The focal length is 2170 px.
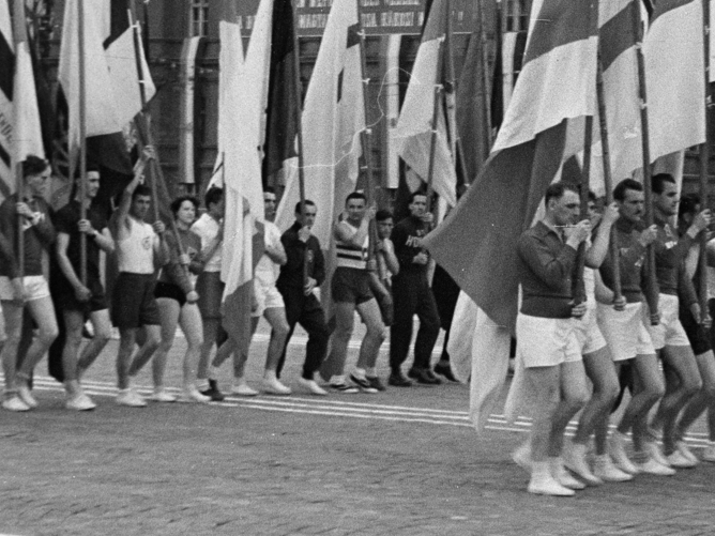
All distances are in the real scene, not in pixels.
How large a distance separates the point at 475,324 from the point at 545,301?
3.07 feet

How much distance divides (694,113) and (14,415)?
5.57 metres

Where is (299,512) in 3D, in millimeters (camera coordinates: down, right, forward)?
(1284, -304, 11481)

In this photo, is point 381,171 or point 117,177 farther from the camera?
point 381,171

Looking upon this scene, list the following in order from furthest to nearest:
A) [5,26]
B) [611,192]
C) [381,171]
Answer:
[381,171] > [5,26] > [611,192]

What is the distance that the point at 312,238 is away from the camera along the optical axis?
1931 cm

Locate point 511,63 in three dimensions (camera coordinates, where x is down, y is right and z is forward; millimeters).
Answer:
(-2623, 1971, 27747)

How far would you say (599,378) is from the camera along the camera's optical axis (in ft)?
42.0

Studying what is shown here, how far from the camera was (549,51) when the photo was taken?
529 inches

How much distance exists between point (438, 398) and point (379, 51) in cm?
4171

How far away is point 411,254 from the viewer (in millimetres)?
20355

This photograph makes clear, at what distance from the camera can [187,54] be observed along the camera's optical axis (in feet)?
134

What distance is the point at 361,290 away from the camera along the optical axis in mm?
19807

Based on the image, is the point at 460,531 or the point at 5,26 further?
the point at 5,26

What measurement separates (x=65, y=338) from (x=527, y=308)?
17.0ft

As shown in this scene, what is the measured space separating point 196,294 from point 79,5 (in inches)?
102

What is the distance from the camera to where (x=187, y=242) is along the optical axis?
18130mm

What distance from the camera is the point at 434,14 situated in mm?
21423

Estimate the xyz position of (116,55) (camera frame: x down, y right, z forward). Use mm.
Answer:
(-1807, -2047, 18436)

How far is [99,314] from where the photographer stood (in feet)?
54.8

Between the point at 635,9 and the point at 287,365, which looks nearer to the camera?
the point at 635,9

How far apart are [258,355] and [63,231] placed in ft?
21.8

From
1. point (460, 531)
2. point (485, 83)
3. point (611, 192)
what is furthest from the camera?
point (485, 83)
